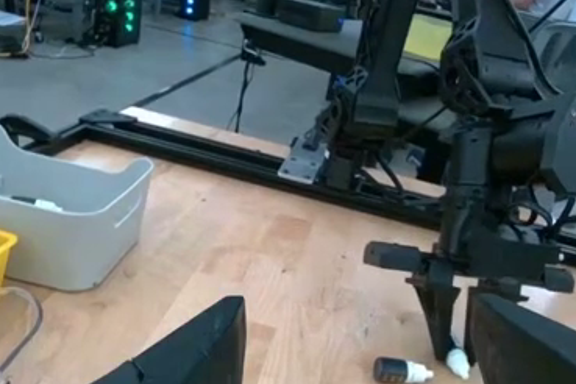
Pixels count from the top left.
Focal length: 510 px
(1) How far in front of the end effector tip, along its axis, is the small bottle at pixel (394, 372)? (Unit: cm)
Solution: 24.8 cm
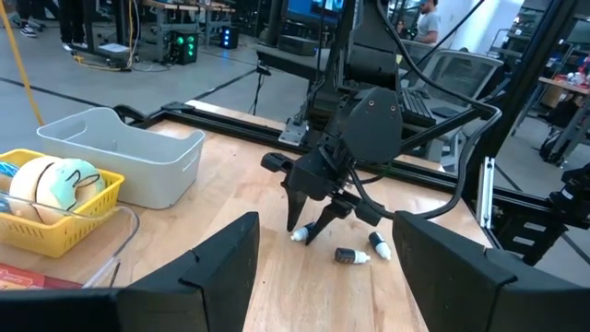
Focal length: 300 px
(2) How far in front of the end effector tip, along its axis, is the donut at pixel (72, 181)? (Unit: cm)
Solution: 20.8 cm
